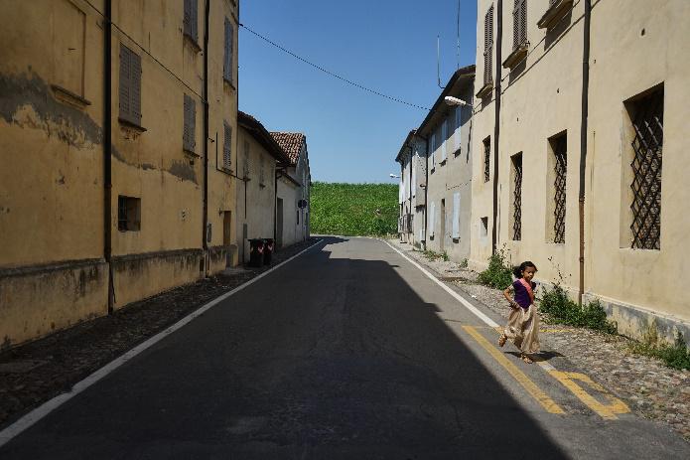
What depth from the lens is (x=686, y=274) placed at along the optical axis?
608cm

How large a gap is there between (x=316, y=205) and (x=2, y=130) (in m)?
63.3

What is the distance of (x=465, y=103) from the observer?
1705 cm

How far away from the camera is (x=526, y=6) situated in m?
12.4

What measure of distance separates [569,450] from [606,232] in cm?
519

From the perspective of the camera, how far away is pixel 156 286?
418 inches

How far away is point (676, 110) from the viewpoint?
6.32m

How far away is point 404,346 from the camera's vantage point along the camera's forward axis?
6547 millimetres

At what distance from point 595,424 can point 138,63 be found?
29.3ft

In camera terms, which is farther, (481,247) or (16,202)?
(481,247)

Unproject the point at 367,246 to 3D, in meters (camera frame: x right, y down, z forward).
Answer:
(1.33, 0.98, 33.16)

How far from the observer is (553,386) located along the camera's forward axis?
16.6 feet

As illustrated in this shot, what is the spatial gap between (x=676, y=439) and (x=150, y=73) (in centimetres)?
978

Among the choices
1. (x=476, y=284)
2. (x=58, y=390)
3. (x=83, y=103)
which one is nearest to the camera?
(x=58, y=390)

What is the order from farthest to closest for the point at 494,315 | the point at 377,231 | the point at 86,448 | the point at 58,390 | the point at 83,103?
the point at 377,231 → the point at 494,315 → the point at 83,103 → the point at 58,390 → the point at 86,448

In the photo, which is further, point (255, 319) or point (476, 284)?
point (476, 284)

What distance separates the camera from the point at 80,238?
779cm

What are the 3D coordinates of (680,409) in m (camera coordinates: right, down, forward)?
(2.64, 1.42, 4.49)

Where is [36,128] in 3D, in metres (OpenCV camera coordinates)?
(-3.62, -1.19, 6.67)

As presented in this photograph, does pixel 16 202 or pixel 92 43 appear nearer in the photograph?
pixel 16 202

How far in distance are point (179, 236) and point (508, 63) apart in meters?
8.51

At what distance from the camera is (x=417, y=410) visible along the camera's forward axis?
14.1ft

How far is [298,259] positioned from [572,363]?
1593cm
